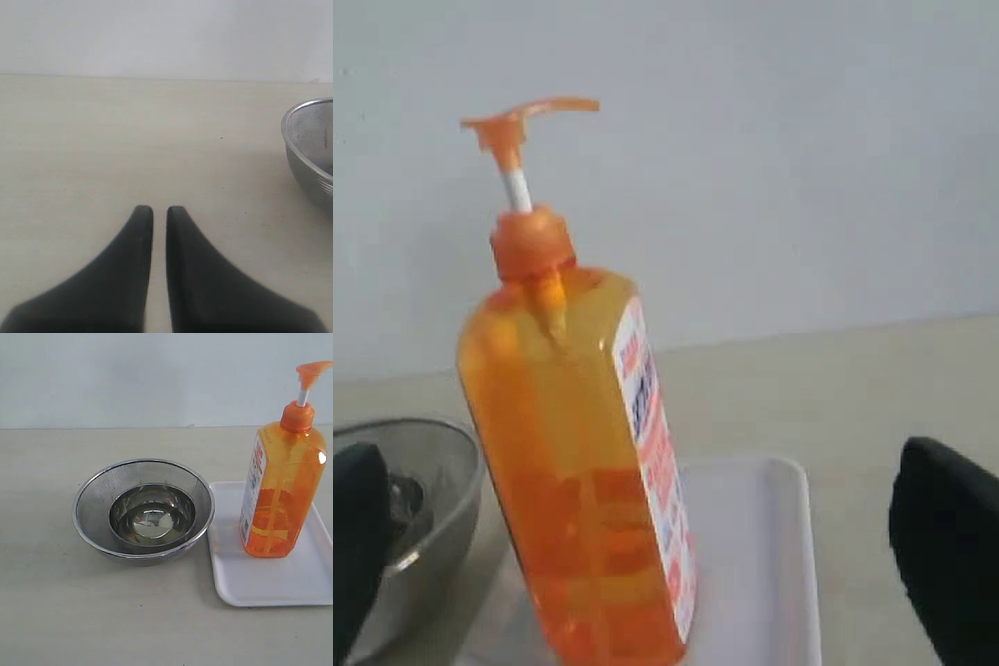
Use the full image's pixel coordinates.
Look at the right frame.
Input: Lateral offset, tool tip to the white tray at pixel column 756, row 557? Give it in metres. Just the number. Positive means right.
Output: 0.074
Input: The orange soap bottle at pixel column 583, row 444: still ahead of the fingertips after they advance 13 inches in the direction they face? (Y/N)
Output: N
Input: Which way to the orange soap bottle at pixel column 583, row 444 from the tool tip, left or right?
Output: left
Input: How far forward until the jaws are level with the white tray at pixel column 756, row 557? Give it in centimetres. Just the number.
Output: 24.1
